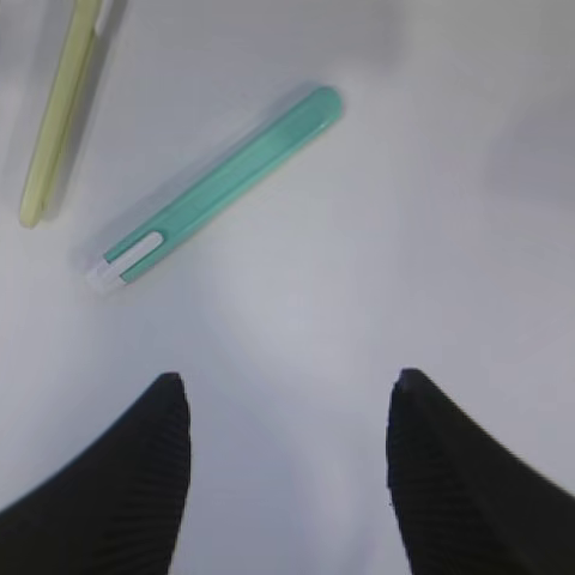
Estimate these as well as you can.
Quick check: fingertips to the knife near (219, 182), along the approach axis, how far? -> approximately 0.136 meters
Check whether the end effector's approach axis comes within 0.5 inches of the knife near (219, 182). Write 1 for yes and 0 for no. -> 0
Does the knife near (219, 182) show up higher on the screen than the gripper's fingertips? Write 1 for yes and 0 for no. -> 1
